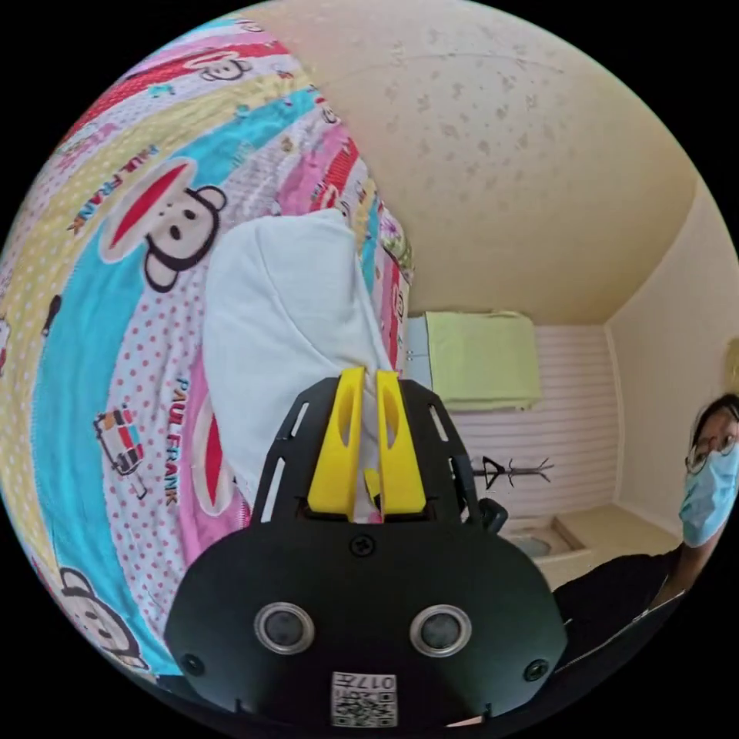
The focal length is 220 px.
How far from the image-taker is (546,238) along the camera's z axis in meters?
1.047

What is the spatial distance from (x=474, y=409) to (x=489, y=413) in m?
0.354

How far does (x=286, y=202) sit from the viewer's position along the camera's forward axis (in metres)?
0.414

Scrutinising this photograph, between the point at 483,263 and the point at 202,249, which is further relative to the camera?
the point at 483,263

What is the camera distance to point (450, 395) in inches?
78.66

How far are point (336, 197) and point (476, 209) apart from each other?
37.44 inches

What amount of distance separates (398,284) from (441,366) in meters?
1.089

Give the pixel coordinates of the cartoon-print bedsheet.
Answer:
(116,323)

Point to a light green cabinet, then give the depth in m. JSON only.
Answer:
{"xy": [481, 359], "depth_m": 2.018}

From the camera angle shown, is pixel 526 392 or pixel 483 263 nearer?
pixel 483 263

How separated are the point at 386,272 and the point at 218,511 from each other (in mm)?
1147

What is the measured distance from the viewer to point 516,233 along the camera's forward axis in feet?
3.614

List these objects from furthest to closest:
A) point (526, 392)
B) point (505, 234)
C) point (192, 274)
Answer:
point (526, 392), point (505, 234), point (192, 274)

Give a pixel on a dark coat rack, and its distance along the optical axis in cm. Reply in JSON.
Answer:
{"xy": [511, 470], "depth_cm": 185.5}

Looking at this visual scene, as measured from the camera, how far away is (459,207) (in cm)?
101.8

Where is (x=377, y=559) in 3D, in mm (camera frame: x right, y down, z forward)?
(1, 46, 43)

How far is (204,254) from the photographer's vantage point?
0.778 feet

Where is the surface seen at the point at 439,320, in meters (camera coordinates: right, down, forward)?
(0.709, -0.590, 2.185)

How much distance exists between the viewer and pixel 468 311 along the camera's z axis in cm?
220.1

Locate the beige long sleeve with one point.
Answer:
[285, 339]

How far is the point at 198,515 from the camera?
0.700 feet
